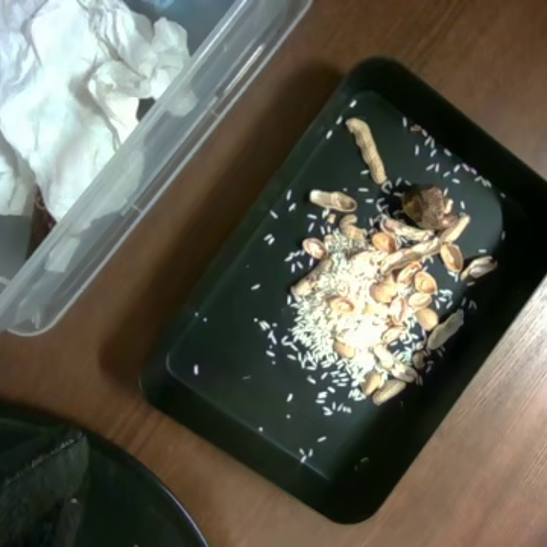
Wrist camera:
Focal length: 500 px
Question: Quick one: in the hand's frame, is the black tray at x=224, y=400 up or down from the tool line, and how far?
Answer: 162 millimetres down

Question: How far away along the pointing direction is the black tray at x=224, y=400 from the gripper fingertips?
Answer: 214 millimetres

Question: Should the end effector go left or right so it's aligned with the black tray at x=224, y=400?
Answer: left

